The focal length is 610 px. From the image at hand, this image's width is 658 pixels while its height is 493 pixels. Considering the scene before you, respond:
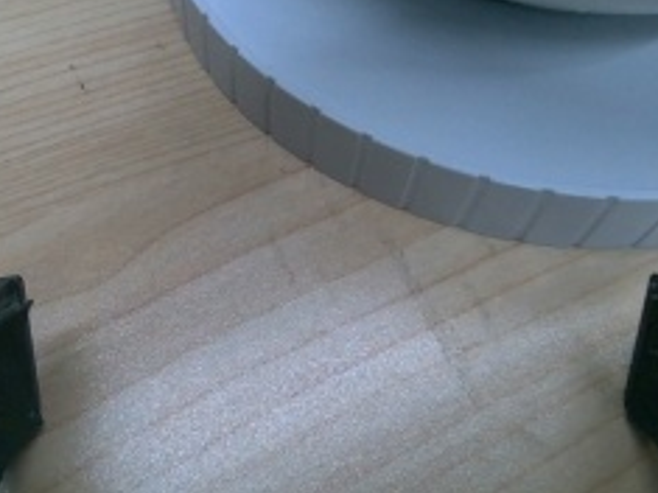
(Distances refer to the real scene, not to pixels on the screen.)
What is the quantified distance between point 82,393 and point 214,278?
0.122 feet

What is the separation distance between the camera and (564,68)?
15.4 cm

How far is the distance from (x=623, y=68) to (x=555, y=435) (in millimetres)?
90

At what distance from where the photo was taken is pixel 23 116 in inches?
5.97

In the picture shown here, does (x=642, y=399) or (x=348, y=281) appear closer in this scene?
(x=642, y=399)

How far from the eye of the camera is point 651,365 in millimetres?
99

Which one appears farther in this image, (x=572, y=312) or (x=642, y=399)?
(x=572, y=312)

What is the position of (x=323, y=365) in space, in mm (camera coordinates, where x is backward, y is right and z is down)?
(-128, -1, 25)

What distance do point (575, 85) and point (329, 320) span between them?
8.2cm

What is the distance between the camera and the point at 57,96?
0.155 meters

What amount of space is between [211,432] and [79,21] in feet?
0.405

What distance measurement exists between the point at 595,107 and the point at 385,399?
8.4cm

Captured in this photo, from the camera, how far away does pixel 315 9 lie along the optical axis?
155 mm

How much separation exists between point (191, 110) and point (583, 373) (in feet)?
0.367

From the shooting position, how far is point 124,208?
141 millimetres

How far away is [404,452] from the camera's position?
0.399 feet

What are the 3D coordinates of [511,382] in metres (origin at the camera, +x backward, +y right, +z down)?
(-0.131, 0.038, 0.029)

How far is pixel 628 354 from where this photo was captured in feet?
0.451

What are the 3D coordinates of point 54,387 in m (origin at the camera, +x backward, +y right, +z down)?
(-0.119, -0.057, 0.029)

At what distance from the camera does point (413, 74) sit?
0.489 ft
